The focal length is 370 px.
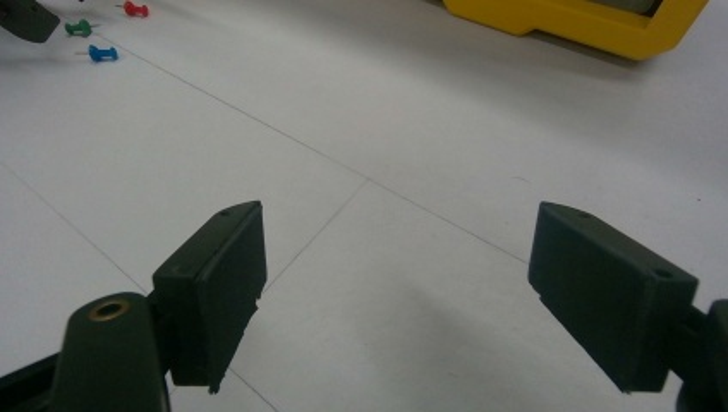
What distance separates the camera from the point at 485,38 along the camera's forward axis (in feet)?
0.785

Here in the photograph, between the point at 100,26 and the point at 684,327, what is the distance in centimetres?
33.0

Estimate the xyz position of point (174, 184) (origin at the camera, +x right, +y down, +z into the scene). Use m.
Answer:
(-0.086, -0.010, 0.170)

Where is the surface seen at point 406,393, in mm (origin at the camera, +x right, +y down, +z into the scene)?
(14, 60, 119)

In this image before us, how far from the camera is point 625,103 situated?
0.202m

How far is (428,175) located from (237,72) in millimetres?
131

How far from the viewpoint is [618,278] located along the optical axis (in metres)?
0.069

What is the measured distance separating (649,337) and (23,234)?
212 millimetres

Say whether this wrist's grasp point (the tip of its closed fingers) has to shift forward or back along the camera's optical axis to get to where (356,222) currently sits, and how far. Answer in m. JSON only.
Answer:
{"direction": "forward", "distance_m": 0.045}

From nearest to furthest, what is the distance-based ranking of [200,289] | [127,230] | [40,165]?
[200,289] < [127,230] < [40,165]

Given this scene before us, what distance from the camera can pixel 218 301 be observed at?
0.071m

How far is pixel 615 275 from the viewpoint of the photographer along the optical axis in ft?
0.229

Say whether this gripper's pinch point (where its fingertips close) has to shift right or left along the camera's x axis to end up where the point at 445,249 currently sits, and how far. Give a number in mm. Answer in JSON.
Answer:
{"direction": "right", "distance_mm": 24}

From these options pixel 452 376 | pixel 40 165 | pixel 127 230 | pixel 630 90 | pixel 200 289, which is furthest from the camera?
pixel 630 90

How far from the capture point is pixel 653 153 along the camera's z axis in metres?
0.180

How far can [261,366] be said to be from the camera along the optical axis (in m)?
0.124

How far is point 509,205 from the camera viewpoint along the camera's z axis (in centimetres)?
16.2

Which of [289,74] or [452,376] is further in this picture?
[289,74]

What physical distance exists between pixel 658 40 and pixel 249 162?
0.724ft

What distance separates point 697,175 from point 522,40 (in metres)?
0.125

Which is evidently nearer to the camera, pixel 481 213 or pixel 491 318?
pixel 491 318

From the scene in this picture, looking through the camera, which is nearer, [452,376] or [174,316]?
[174,316]

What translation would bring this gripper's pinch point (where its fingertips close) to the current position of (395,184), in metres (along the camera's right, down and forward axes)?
(0.006, -0.016, 0.057)

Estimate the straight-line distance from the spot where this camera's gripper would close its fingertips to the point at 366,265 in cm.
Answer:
3.8

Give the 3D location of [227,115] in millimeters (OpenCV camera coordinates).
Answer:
(-72, -47, 197)

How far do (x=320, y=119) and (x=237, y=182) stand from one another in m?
0.055

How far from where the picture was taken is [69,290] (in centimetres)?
14.0
